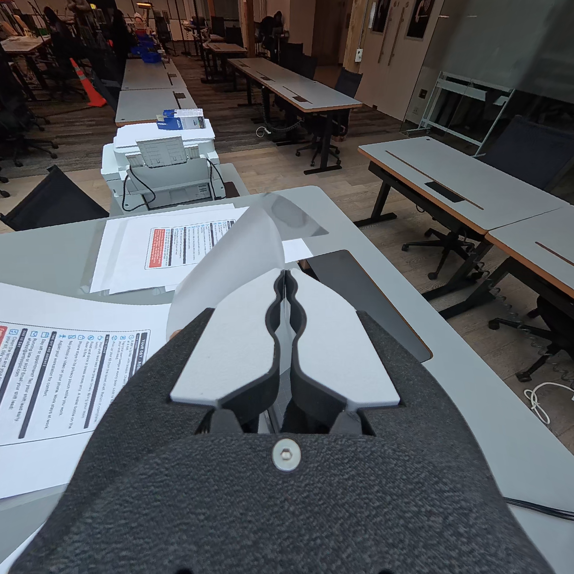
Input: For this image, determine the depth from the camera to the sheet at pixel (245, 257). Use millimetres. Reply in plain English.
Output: From the viewpoint of this photo, the sheet at pixel (245, 257) is 148 millimetres away.
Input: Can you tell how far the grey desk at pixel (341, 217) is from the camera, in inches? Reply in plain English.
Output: From the lens, the grey desk at pixel (341, 217) is about 22.9 inches away.
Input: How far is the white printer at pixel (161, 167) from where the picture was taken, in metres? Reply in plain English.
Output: The white printer at pixel (161, 167) lies at roughly 1.076 metres from the camera.
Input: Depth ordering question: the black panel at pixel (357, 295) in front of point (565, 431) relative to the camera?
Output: Yes.
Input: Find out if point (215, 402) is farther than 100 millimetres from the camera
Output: No.
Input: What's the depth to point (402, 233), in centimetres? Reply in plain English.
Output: Along the camera's viewing axis, point (402, 233) is 250.8 centimetres out.
